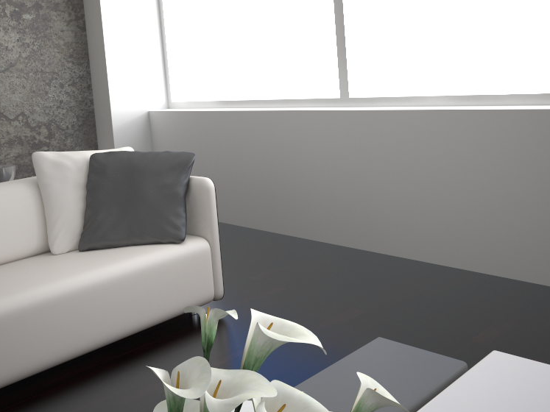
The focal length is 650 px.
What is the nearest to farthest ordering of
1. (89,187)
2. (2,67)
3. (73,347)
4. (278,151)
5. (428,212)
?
(73,347)
(89,187)
(428,212)
(278,151)
(2,67)

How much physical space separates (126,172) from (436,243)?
1.73 m

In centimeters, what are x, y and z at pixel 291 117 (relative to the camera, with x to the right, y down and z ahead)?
(11, -59, 429)

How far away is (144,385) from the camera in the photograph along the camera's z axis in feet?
8.44

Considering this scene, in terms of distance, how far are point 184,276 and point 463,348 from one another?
1251 mm

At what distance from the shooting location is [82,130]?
17.9ft

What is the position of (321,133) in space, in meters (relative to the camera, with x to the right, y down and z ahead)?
(0.30, -0.46, 4.12)

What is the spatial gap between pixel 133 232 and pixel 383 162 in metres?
1.53

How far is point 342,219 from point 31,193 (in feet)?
6.19

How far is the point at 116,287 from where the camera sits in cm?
279

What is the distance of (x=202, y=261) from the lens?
312cm

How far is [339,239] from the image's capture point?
4.20m

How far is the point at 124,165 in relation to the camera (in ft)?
10.5

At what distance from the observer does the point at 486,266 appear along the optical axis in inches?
136

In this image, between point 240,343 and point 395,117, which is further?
point 395,117

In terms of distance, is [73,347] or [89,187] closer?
[73,347]

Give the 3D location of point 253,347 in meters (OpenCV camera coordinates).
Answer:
(-0.03, 0.21, 1.00)

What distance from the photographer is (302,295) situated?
338 centimetres

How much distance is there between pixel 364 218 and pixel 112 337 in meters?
1.78

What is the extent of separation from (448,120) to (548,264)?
0.87m

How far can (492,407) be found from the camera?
1618 millimetres

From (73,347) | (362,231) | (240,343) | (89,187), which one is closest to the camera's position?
(73,347)

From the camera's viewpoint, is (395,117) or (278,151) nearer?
(395,117)
